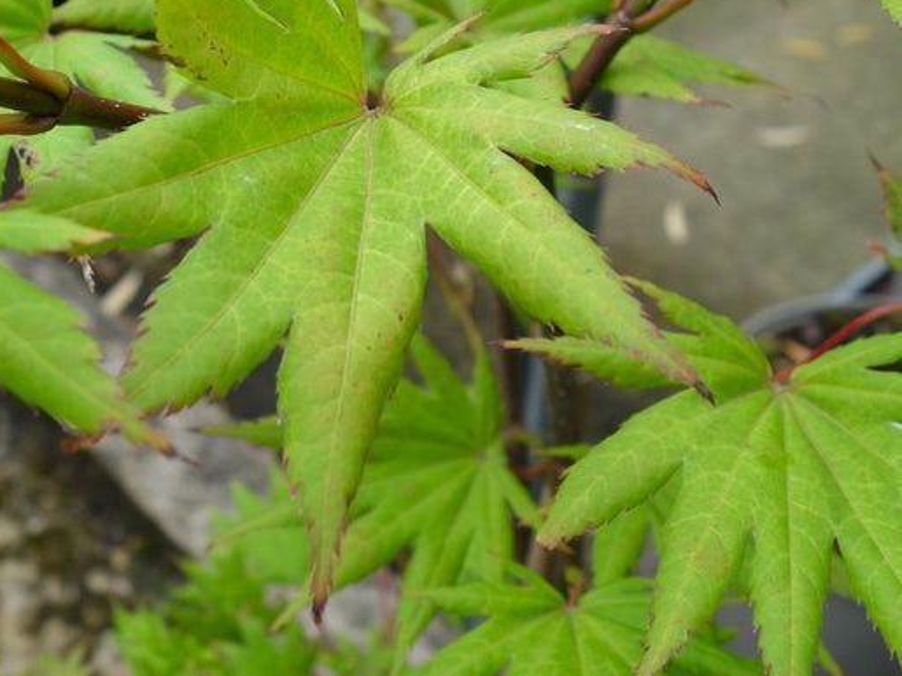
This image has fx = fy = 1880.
**What is the true 3D distance from the surface at column 878, row 519 to the green maple leaf @ column 333, row 202?**
9.3 cm.

**What's the distance from my viewpoint to the green maple leaf @ column 333, row 202?**
25.5 cm.

**Looking at this photo, what's the depth of the surface at column 880, row 401?**
28.3 cm.

**Say the depth of the surface at column 878, row 519.**
27.3 cm.

